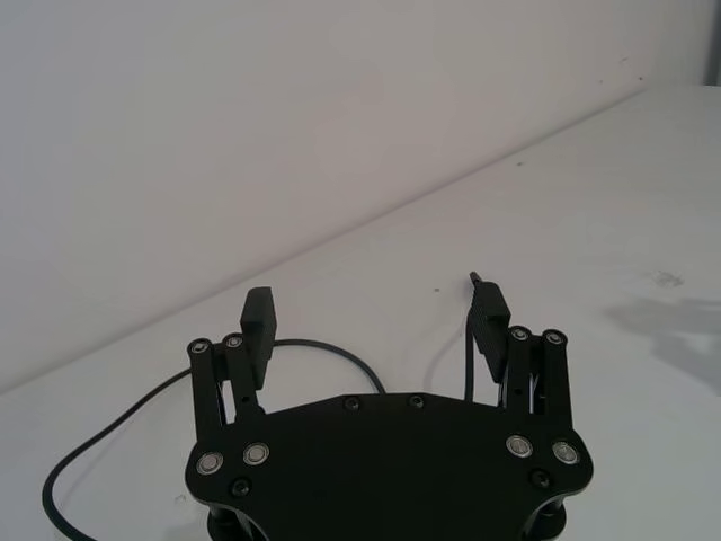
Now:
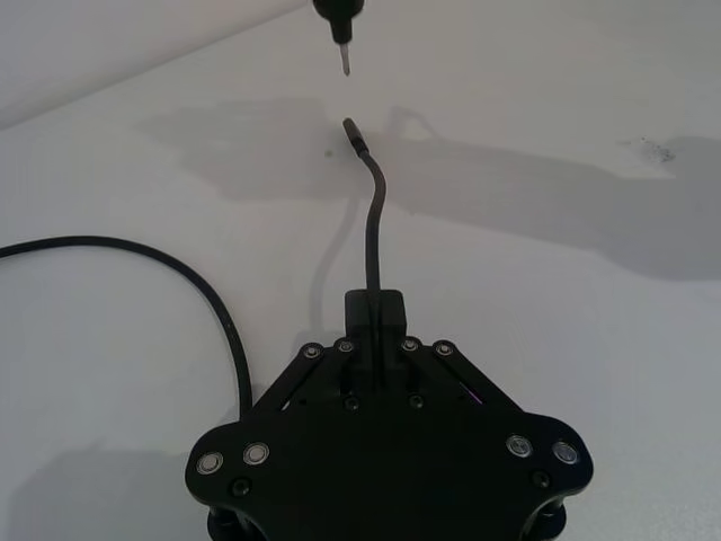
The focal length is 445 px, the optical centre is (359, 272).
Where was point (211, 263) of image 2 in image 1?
[362, 360]
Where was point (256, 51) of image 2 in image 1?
[384, 234]
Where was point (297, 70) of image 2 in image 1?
[411, 244]
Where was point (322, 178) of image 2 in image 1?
[428, 310]
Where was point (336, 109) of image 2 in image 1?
[436, 267]
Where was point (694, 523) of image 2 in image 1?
[673, 513]
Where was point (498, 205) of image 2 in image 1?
[546, 322]
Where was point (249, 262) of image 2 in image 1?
[384, 359]
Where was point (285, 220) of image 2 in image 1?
[405, 335]
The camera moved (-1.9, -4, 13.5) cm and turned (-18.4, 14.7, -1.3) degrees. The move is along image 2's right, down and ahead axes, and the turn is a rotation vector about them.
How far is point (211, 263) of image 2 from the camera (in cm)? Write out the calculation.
Match in image 1: (362, 360)
Lens distortion: small
Without the rotation = (362, 360) rotated by (18.4, -14.7, 1.3) degrees = (245, 214)
Parallax in y = 214 - 263 = -49 px
Pixels from centre = 214 - 272 = -58 px
Depth = (focal length * move down - pixels from centre * move ahead) / parallax = (445 * (-4) - (-58) * 13.5) / (-49) = (-1780 - (-783)) / (-49) = -997 / (-49) = 20.3 cm
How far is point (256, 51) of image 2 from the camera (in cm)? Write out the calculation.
Match in image 1: (384, 234)
Lens distortion: small
Without the rotation = (384, 234) rotated by (18.4, -14.7, 1.3) degrees = (267, 77)
Parallax in y = 77 - 51 = 26 px
Pixels from centre = 77 - 272 = -195 px
Depth = (focal length * move down - pixels from centre * move ahead) / parallax = (445 * (-4) - (-195) * 13.5) / 26 = (-1780 - (-2632.5)) / 26 = 852.5 / 26 = 32.8 cm
